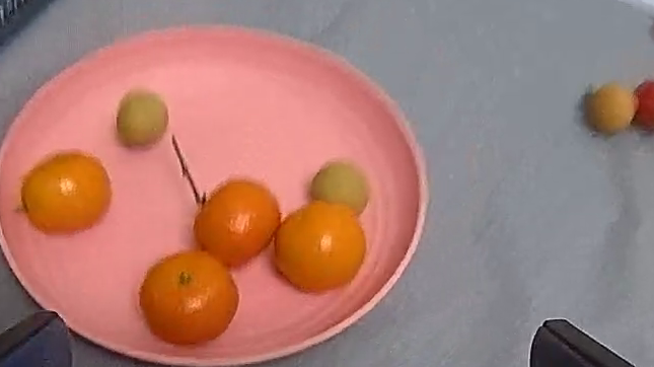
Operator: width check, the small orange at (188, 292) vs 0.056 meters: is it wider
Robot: no
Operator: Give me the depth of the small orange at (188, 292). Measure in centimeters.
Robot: 29.2 centimeters
